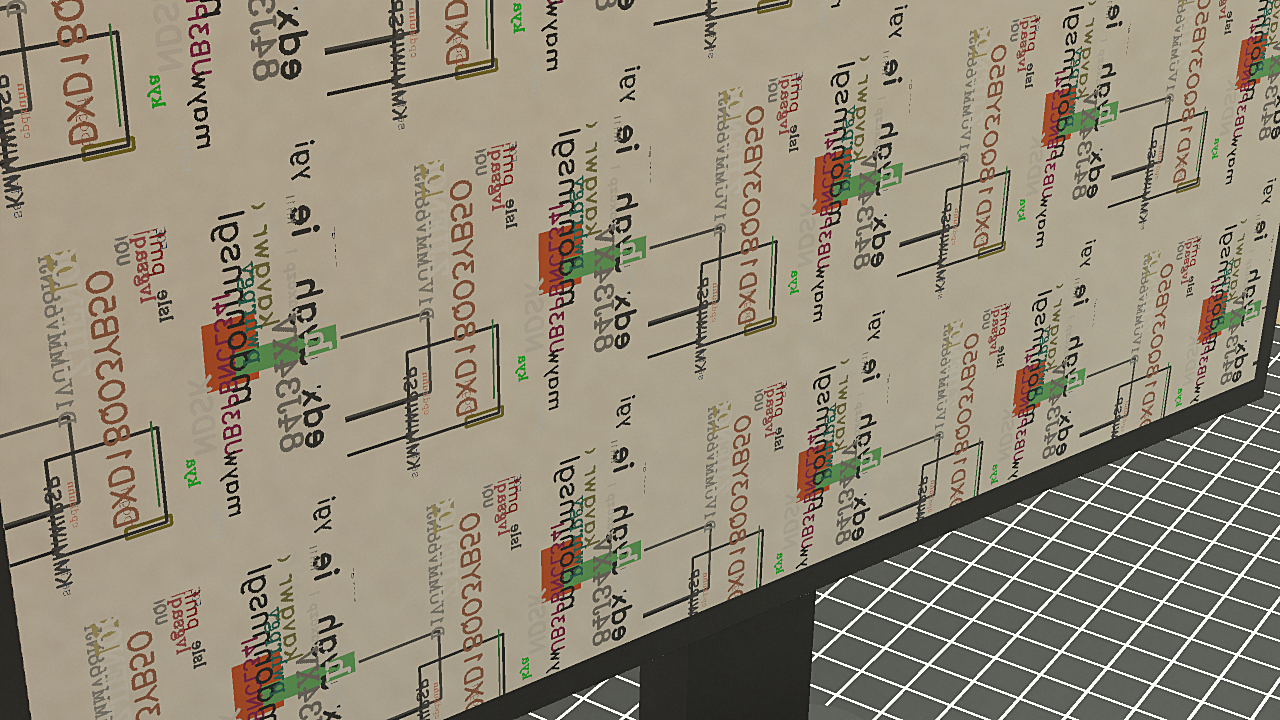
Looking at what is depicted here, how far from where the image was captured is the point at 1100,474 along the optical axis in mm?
1028

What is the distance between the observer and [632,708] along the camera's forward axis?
0.85m

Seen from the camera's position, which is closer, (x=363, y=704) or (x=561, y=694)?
(x=363, y=704)

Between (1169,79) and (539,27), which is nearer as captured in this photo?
(539,27)

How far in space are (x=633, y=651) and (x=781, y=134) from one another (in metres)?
0.17

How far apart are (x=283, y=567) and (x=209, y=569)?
2.2cm

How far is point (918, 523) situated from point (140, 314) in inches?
12.14

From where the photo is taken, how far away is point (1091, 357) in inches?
28.42

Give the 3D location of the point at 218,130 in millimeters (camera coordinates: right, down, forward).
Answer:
(-97, -53, 476)

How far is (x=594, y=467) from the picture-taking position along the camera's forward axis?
59.1 centimetres

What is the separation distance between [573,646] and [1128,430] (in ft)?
0.82

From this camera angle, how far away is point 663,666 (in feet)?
2.22

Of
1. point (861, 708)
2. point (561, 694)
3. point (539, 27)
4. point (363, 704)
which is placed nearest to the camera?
point (539, 27)

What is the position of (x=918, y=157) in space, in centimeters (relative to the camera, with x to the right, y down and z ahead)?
(8.5, -6.2, 62.8)

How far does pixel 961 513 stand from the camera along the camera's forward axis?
2.326ft

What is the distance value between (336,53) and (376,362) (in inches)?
3.31

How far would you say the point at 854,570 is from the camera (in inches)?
26.92

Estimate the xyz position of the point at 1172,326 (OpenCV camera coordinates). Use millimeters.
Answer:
(193, -12, 746)

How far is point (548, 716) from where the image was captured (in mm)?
840

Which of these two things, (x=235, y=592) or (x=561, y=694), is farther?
(x=561, y=694)

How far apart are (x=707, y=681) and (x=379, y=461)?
178 millimetres

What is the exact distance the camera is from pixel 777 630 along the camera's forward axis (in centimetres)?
68.6

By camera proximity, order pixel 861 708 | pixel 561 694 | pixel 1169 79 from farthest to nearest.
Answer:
pixel 861 708 → pixel 1169 79 → pixel 561 694
